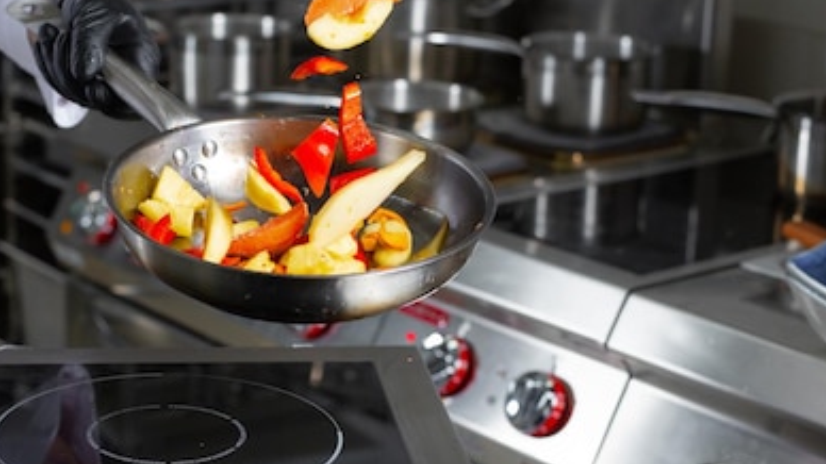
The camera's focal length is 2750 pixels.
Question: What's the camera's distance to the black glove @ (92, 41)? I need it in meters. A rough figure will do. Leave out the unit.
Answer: 2.15

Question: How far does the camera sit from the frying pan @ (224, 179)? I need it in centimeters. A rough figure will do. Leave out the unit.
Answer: 199

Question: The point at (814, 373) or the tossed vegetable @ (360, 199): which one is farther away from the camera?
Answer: point at (814, 373)

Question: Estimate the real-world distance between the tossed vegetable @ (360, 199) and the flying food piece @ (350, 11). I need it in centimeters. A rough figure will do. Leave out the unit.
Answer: 17

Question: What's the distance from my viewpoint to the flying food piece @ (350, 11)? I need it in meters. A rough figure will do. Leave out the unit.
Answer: 1.98

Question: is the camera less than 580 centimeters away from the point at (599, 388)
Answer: Yes

